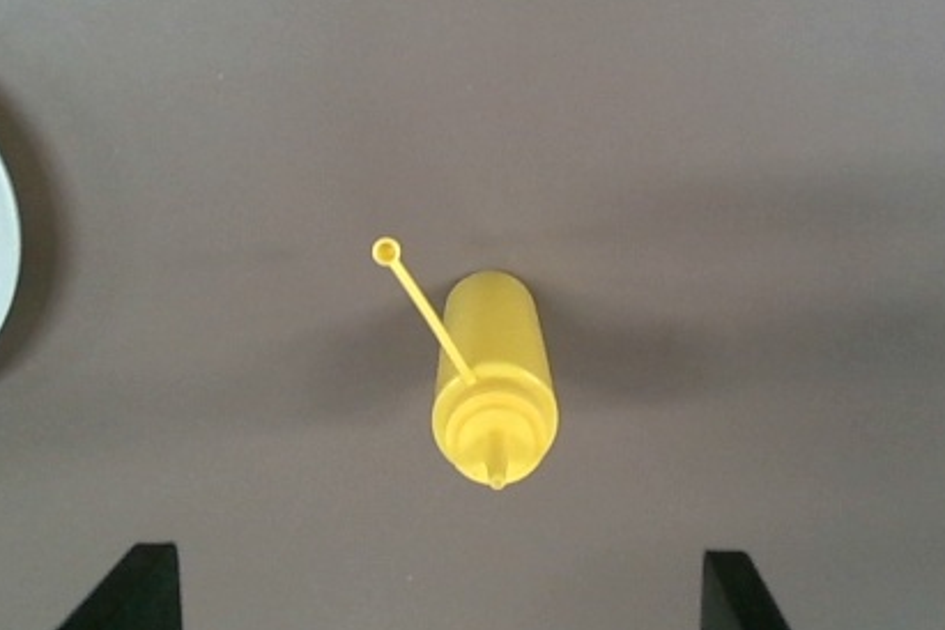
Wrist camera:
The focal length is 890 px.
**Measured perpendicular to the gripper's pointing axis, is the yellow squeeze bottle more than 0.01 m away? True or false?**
True

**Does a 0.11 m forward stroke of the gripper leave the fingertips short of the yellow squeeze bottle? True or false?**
True

